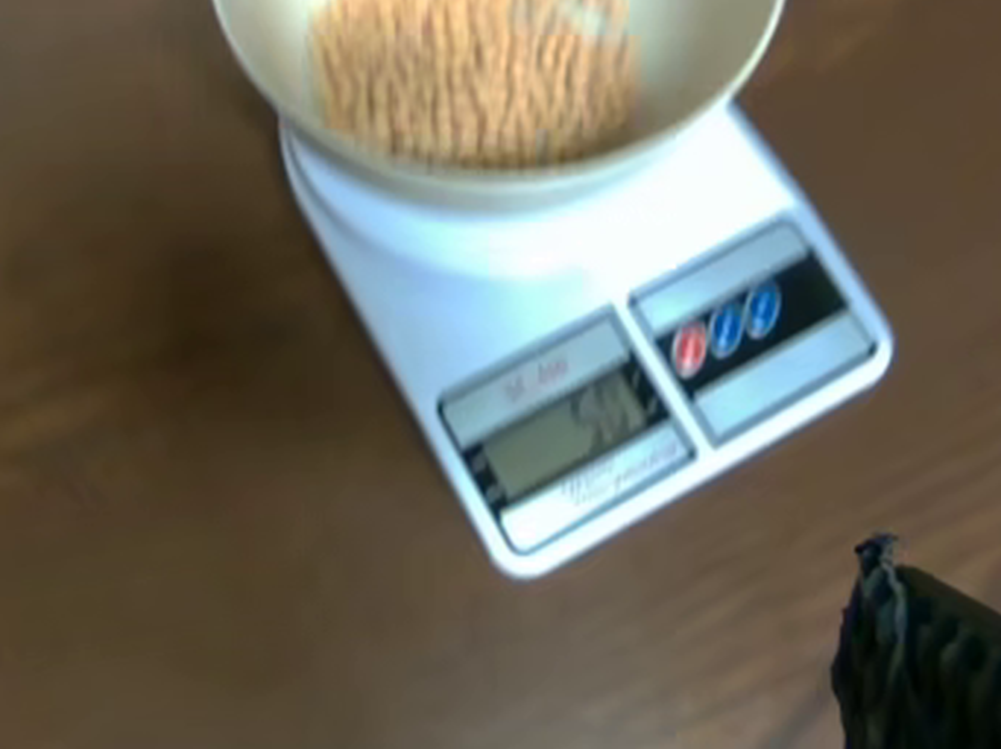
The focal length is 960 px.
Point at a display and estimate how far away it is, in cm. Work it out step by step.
Pixel: (607, 411)
Edges: (493, 472), (648, 390)
Apparent size = √((648 − 493)² + (472 − 390)²) = 175 px
True size ≈ 5.7 cm
Distance from the camera = focal length × true size / apparent size = 960 × 5.7 / 175 = 31.3 cm
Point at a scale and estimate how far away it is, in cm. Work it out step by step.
Pixel: (619, 335)
Edges: (389, 367), (770, 155)
Apparent size = √((770 − 389)² + (367 − 155)²) = 436 px
True size ≈ 15.1 cm
Distance from the camera = focal length × true size / apparent size = 960 × 15.1 / 436 = 33.2 cm
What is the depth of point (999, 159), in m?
0.35
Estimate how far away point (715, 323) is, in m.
0.31
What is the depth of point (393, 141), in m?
0.31
